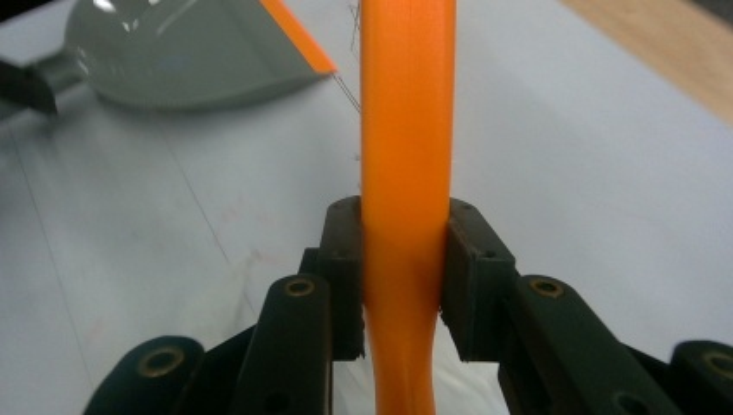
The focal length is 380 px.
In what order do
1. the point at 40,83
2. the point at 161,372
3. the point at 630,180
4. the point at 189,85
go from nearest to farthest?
the point at 161,372 < the point at 40,83 < the point at 630,180 < the point at 189,85

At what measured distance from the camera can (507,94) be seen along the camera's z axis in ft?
0.81

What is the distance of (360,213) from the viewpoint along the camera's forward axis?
10.2 centimetres

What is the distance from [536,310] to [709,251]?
0.20 metres

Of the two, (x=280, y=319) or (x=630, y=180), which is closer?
(x=280, y=319)

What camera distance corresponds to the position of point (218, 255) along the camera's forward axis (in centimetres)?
22.2

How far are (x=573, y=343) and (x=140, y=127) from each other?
287 millimetres

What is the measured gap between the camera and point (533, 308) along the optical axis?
6.5cm

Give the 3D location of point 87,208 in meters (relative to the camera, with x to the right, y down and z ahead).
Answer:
(-0.179, 0.001, 0.240)

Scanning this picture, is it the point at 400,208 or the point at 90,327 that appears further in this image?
the point at 90,327

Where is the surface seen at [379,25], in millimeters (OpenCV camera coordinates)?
(3, -40, 82)

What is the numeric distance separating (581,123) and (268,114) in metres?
0.20

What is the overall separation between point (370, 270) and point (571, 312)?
1.76 inches

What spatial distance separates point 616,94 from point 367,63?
0.23 meters

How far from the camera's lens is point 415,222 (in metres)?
0.09

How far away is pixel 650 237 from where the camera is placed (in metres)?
0.20

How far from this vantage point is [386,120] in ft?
0.28

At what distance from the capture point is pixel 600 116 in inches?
9.27

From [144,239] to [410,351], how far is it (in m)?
0.20

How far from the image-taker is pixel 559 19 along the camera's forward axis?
26.8 cm

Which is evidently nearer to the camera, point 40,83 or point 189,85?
point 40,83

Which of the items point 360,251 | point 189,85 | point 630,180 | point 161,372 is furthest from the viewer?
point 189,85

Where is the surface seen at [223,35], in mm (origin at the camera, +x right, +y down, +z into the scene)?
(-108, -130, 284)
